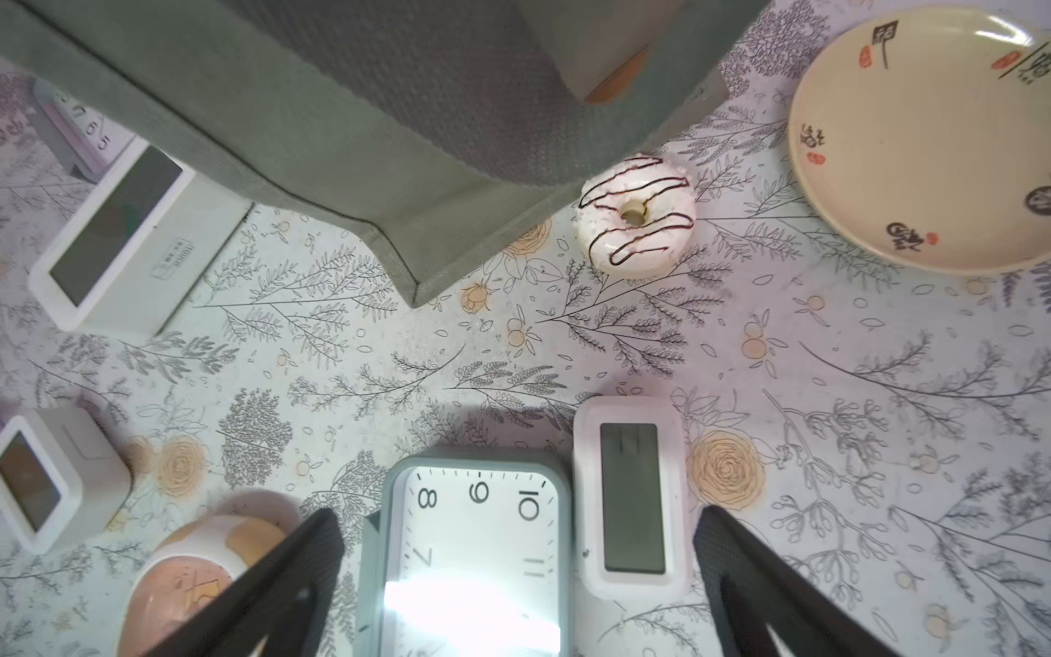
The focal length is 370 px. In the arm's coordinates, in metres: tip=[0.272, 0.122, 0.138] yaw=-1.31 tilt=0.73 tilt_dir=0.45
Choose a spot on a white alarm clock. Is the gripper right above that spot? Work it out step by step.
White alarm clock: at (115, 275)
Going straight down, the gripper lands at: (552, 478)
Gap right in the picture ≈ -0.285 m
Gap up in the picture ≈ 0.111 m
Picture right, in the arm's axes = (cos(yaw), sin(yaw)) = (cos(-1.31), sin(-1.31)) = (0.258, -0.966)
Picture up, in the arm's axes = (-sin(yaw), cos(yaw)) = (0.966, 0.258)
Move = gap right × picture right + gap up × picture up = -0.285 × (0.258, -0.966) + 0.111 × (0.966, 0.258) = (0.034, 0.304) m
Target = tip + move = (0.272, 0.122) + (0.034, 0.304) = (0.306, 0.426) m
Length of the move = √(0.034² + 0.304²) = 0.306 m
Lined up (within 0.02 m)? 0.306 ≥ 0.02, so no
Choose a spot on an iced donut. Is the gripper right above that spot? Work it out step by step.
Iced donut: at (636, 213)
Going straight down, the gripper lands at: (552, 478)
Gap right in the picture ≈ 0.050 m
Gap up in the picture ≈ 0.134 m
Picture right, in the arm's axes = (cos(yaw), sin(yaw)) = (cos(-1.31), sin(-1.31)) = (0.258, -0.966)
Picture up, in the arm's axes = (-sin(yaw), cos(yaw)) = (0.966, 0.258)
Move = gap right × picture right + gap up × picture up = 0.050 × (0.258, -0.966) + 0.134 × (0.966, 0.258) = (0.142, -0.014) m
Target = tip + move = (0.272, 0.122) + (0.142, -0.014) = (0.414, 0.108) m
Length of the move = √(0.142² + (-0.014)²) = 0.143 m
Lined up (within 0.02 m)? 0.143 ≥ 0.02, so no
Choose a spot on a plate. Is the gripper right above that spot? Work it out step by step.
Plate: at (921, 113)
Going straight down, the gripper lands at: (552, 478)
Gap right in the picture ≈ 0.219 m
Gap up in the picture ≈ 0.193 m
Picture right, in the arm's axes = (cos(yaw), sin(yaw)) = (cos(-1.31), sin(-1.31)) = (0.258, -0.966)
Picture up, in the arm's axes = (-sin(yaw), cos(yaw)) = (0.966, 0.258)
Move = gap right × picture right + gap up × picture up = 0.219 × (0.258, -0.966) + 0.193 × (0.966, 0.258) = (0.243, -0.162) m
Target = tip + move = (0.272, 0.122) + (0.243, -0.162) = (0.515, -0.040) m
Length of the move = √(0.243² + (-0.162)²) = 0.292 m
Lined up (within 0.02 m)? 0.292 ≥ 0.02, so no
